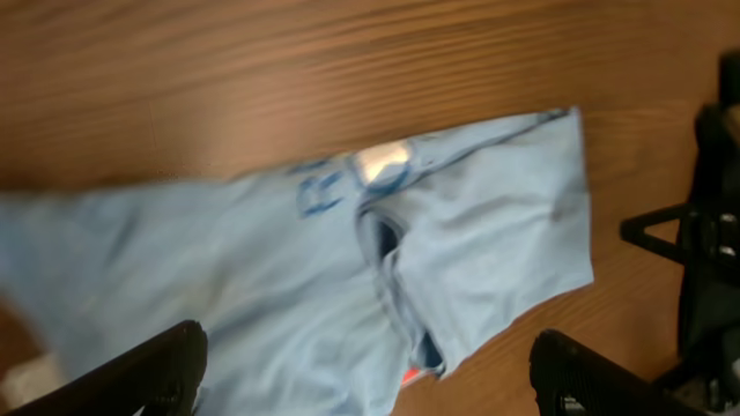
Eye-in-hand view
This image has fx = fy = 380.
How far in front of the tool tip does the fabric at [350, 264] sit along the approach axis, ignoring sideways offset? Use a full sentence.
The forward distance from the fingertips along the approach axis to the fabric at [350, 264] is 17.3 centimetres.
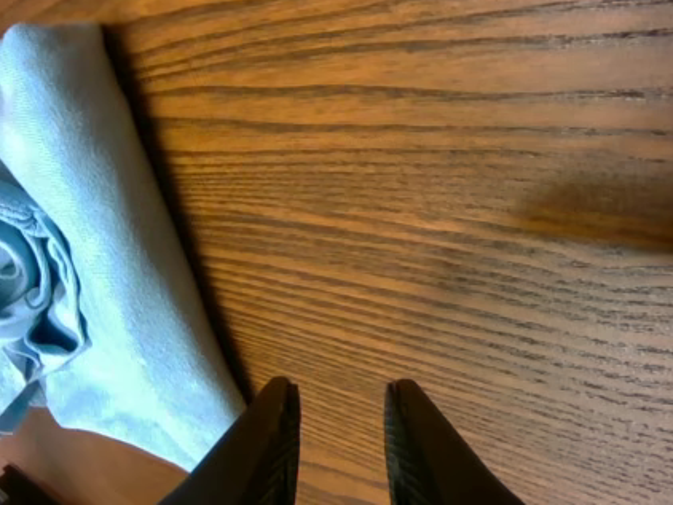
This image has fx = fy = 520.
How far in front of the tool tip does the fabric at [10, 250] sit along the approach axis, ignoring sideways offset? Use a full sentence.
The forward distance from the fingertips along the approach axis to the fabric at [10, 250] is 10.7 centimetres.
